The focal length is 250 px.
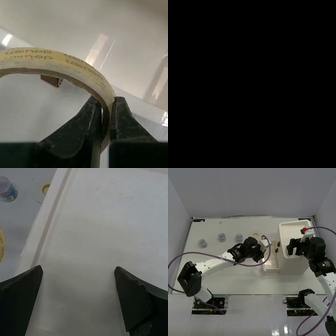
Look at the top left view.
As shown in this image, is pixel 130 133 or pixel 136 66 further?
pixel 136 66

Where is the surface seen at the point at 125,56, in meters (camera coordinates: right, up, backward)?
(0.050, 0.033, -0.295)

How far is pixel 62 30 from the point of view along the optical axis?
0.30 meters

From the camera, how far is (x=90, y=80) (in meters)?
0.13

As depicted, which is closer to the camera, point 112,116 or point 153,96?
point 112,116

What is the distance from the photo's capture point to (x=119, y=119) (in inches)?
4.09

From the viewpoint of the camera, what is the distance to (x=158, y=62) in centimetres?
29.1

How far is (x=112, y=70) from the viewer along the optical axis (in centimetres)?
29.6

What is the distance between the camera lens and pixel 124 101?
0.13 metres

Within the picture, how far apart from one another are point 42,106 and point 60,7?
0.12 m

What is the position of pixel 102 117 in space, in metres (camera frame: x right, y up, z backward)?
(0.008, -0.014, -0.107)

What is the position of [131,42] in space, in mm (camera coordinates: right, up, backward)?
(57, 50, -295)

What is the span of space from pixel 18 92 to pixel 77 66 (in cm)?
19.5

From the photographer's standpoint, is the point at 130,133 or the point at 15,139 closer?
the point at 130,133

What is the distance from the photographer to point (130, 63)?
0.965 feet

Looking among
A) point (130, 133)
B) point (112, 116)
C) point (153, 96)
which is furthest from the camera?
point (153, 96)

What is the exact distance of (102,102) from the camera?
128 mm

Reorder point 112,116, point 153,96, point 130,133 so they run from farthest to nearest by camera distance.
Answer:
point 153,96 → point 112,116 → point 130,133

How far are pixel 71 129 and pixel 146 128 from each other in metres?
0.21

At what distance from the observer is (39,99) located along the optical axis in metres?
0.30

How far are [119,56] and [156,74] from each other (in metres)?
0.05

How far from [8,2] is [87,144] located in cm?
27.5

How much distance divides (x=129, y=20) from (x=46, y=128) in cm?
16.1
